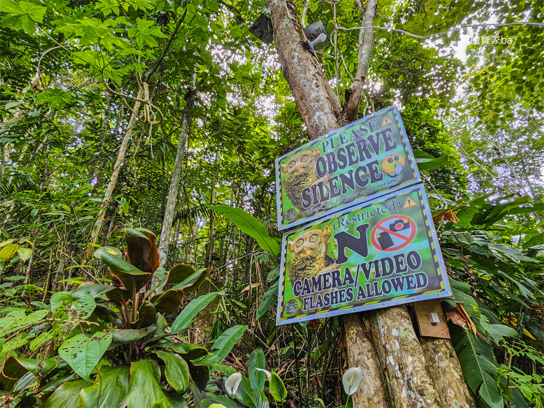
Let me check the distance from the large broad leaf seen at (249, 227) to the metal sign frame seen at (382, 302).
Roughly 67.0 cm
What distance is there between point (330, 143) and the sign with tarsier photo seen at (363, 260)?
Roughly 55.1 cm
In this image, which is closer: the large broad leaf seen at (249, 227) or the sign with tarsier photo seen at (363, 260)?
The sign with tarsier photo
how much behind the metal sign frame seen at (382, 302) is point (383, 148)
Roughly 24.5 cm
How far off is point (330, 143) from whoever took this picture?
Roughly 139.2 cm
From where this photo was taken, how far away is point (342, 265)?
Roughly 115.7 cm
